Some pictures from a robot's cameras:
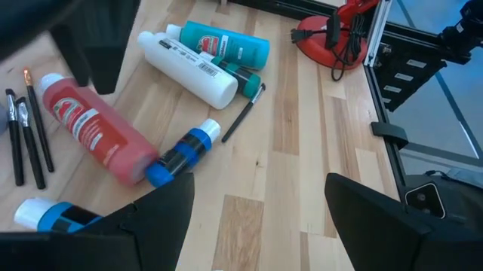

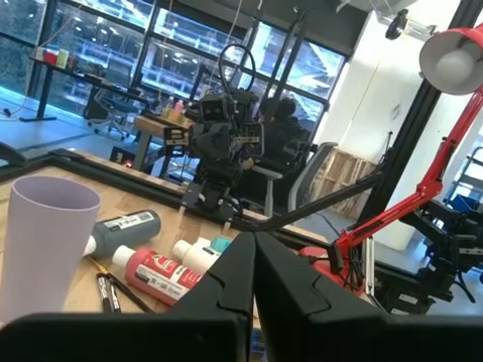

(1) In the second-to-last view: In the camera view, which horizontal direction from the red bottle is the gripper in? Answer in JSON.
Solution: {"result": "right"}
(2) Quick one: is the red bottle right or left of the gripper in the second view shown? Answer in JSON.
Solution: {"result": "left"}
